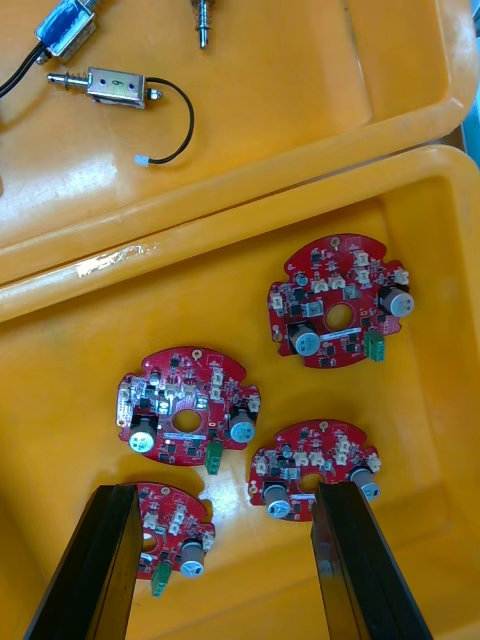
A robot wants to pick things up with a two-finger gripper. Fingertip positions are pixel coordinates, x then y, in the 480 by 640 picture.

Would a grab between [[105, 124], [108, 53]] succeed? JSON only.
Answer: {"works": true}

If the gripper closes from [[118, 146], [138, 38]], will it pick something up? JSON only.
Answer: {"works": true}

